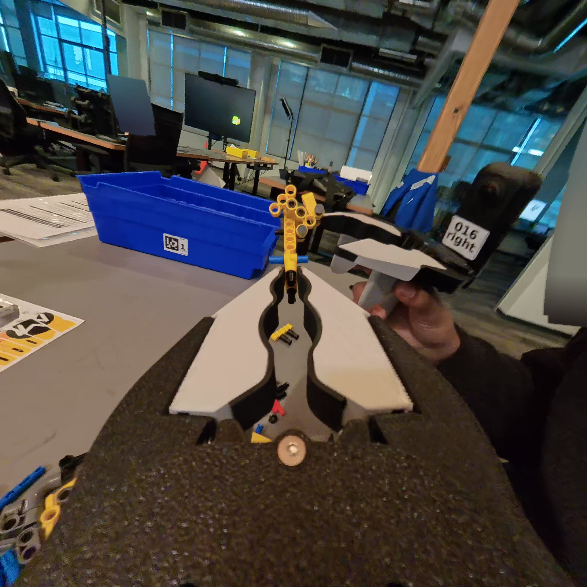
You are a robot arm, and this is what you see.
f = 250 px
Prompt: Need depth of the blue bin located at column 178, row 216 from the camera.
Response: Somewhere near 14.8 inches.

Prompt: Estimate how far from the lens the grey table located at column 133, row 304 is.
Response: Estimated at 12.0 inches.

Prompt: What distance is the yellow beam assembly located at column 293, row 222 from the camera at?
Response: About 6.2 inches from the camera.

Prompt: How far does the camera sit from the sticker sheet located at column 25, row 330?
Response: 9.3 inches, roughly.

